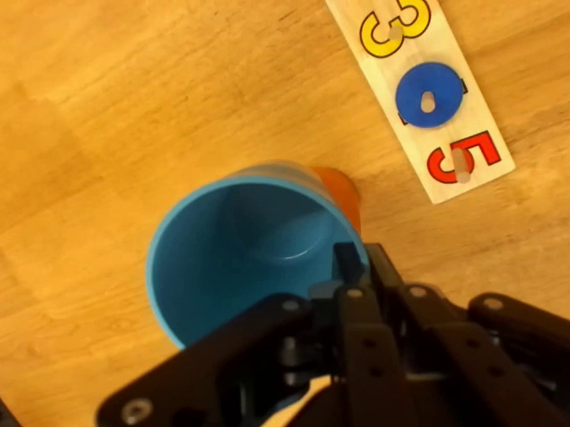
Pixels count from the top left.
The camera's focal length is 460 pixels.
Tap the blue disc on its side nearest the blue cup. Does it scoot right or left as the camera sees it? Right.
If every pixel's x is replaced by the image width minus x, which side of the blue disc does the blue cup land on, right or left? Right.
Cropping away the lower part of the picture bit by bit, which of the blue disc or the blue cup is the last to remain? The blue disc.
